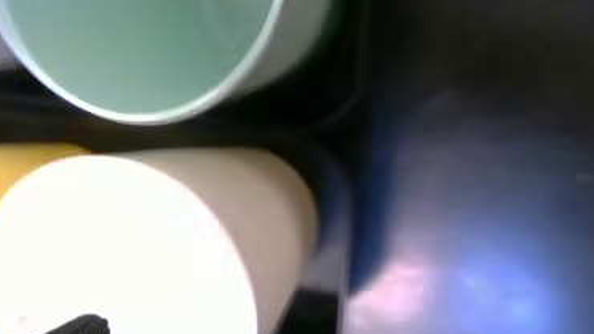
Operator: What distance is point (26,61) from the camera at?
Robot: Around 12.4 cm
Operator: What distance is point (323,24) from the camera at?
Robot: Around 18.9 cm
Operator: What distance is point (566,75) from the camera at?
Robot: Around 16.9 cm
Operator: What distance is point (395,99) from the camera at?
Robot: Around 19.0 cm
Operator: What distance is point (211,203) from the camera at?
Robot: Around 12.4 cm
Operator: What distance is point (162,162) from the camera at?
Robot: Around 13.2 cm
